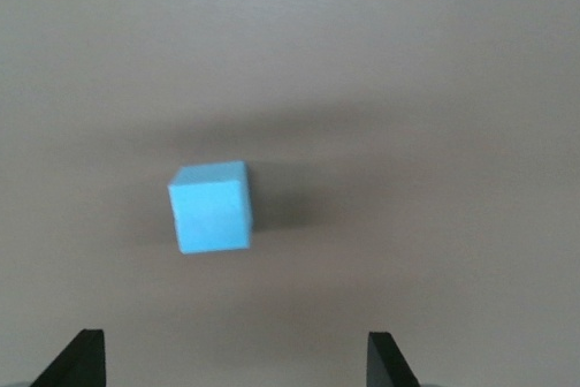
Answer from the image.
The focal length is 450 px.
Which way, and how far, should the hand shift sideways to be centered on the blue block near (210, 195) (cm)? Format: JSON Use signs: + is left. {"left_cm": 3.4}
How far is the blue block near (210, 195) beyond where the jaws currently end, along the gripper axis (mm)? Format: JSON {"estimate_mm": 193}
